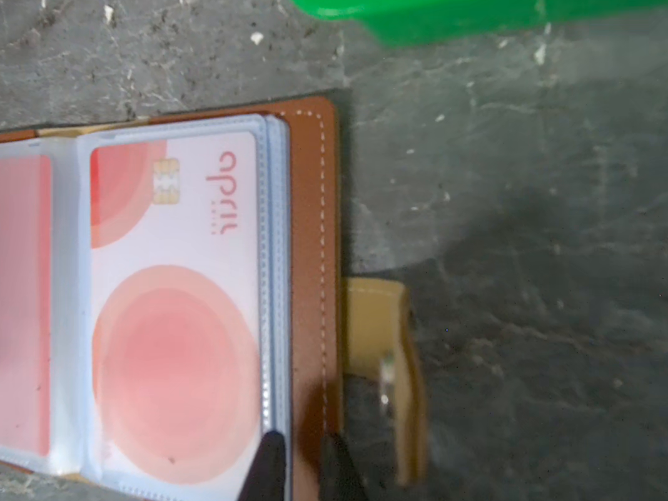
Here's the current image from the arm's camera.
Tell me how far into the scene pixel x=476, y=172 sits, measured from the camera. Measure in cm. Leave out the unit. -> 9.7
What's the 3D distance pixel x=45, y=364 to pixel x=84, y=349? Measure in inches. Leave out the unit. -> 0.6
